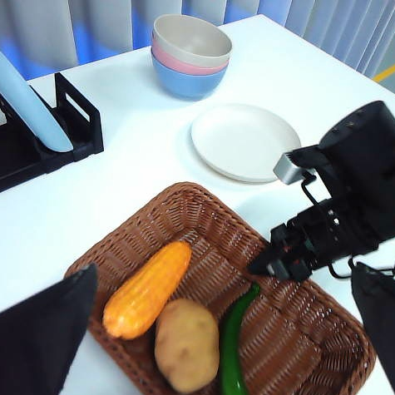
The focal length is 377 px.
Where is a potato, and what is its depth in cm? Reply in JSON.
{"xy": [186, 345], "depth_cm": 37.3}
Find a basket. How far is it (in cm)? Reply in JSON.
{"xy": [162, 209], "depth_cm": 47.4}
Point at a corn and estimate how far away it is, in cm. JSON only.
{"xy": [146, 287], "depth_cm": 41.0}
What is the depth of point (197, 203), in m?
0.491
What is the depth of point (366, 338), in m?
0.397
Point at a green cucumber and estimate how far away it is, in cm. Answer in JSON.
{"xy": [232, 342], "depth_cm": 41.4}
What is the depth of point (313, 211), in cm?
37.2
